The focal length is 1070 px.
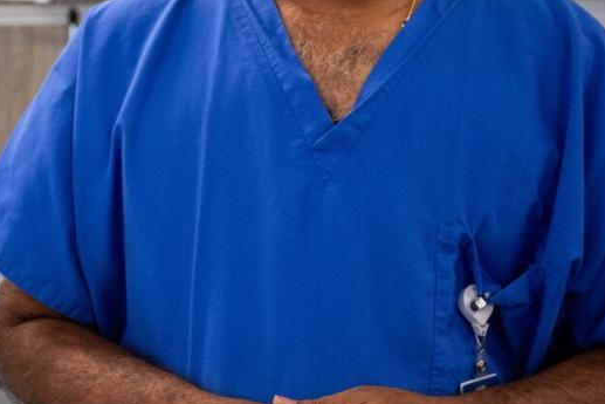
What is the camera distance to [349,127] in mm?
1118

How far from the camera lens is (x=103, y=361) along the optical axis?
1113 millimetres

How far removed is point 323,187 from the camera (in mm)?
1110

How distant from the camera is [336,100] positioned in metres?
1.16

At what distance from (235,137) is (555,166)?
0.33 metres

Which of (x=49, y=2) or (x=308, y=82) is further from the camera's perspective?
(x=49, y=2)

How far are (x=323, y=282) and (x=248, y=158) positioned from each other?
0.15 metres

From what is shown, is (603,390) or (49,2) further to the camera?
(49,2)

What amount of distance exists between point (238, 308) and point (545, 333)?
32 cm

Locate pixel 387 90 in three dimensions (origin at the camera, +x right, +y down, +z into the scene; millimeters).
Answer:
(89, -118, 1144)

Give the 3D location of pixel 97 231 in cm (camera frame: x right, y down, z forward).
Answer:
(-23, 3, 117)

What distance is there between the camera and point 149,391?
1.07 meters

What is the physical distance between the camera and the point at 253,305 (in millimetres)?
1114

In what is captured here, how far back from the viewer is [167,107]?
1.17 m

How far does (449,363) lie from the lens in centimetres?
112

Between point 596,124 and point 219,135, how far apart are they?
1.30ft

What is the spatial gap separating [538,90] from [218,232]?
0.37 metres

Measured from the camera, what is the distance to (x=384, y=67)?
1156mm

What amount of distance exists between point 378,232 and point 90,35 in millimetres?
399

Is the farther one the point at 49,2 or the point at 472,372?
the point at 49,2

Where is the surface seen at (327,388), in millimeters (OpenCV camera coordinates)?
(22, 185, 1101)
